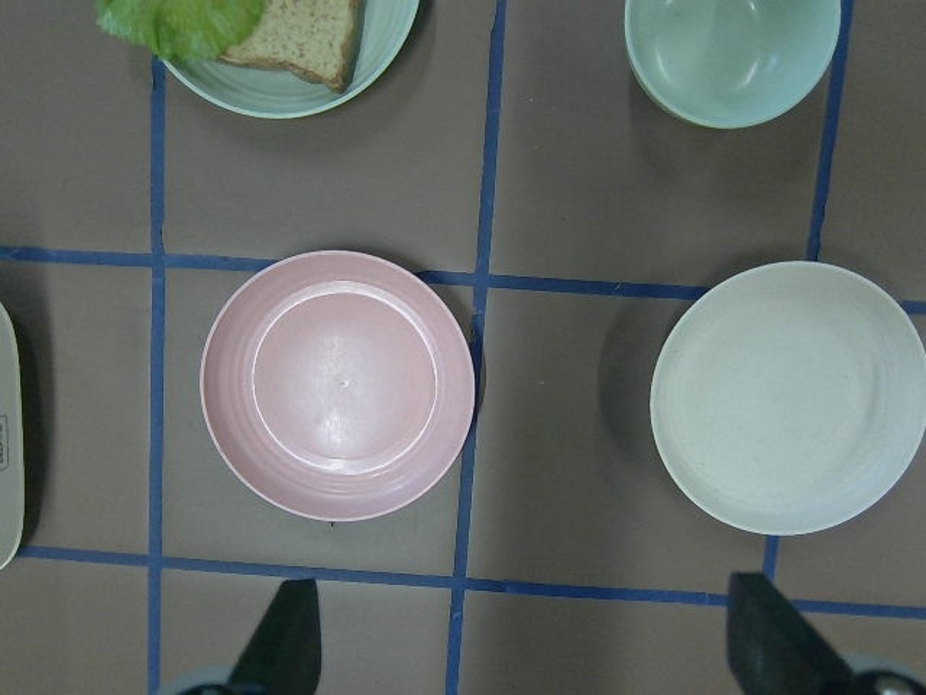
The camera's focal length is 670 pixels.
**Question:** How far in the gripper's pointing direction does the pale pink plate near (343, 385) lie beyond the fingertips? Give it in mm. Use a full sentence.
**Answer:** Along the tool axis, the pale pink plate near (343, 385) sits beyond the tool tip by 354 mm.

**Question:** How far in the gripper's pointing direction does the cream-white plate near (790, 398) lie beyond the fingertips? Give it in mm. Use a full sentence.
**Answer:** Along the tool axis, the cream-white plate near (790, 398) sits beyond the tool tip by 346 mm.

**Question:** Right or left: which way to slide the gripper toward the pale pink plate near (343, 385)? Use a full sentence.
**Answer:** Aligning the TCP with the pale pink plate near (343, 385) requires a shift to the left.

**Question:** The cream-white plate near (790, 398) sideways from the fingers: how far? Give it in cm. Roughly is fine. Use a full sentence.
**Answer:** The side offset from the fingertips to the cream-white plate near (790, 398) works out to 23 cm to the right.

